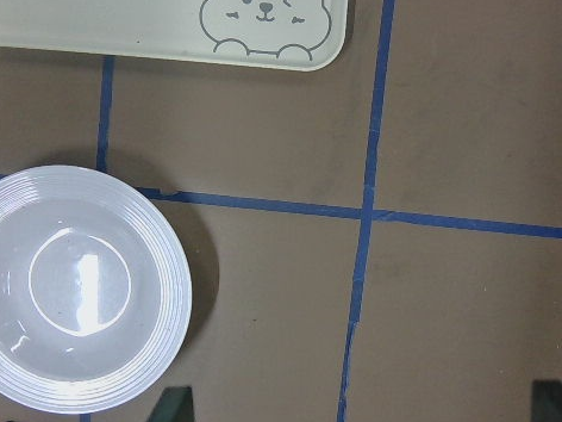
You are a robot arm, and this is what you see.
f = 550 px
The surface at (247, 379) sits 53.5 cm from the camera.
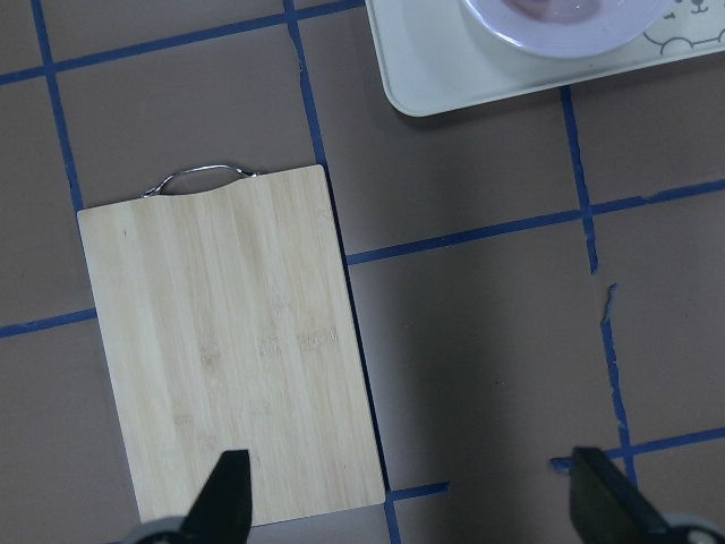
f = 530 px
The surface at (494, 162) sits 50.2 cm from the camera.
